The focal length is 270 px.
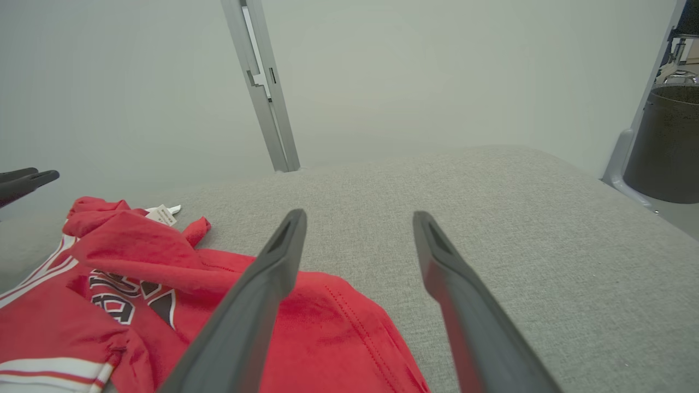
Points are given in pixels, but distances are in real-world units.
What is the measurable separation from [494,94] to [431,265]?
747 millimetres

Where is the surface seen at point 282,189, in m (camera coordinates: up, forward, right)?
(0.009, 0.391, -0.097)

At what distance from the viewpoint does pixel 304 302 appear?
196 mm

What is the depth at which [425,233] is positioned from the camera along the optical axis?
93mm

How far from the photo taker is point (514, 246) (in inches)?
9.76

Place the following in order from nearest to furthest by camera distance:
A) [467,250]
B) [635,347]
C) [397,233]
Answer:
[635,347]
[467,250]
[397,233]

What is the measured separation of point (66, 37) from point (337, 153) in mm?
680

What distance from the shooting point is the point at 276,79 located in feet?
2.110

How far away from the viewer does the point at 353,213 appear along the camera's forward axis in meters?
0.314

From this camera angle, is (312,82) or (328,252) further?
(312,82)

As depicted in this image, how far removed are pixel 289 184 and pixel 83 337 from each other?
268 mm

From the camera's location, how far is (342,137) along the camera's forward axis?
2.378 feet

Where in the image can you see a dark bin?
(663, 142)

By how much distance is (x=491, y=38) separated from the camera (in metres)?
0.615

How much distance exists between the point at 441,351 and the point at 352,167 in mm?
306

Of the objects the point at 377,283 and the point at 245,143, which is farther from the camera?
the point at 245,143

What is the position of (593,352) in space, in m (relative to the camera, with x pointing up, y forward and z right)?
(-0.101, 0.167, 0.157)

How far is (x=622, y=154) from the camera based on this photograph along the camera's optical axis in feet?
2.560
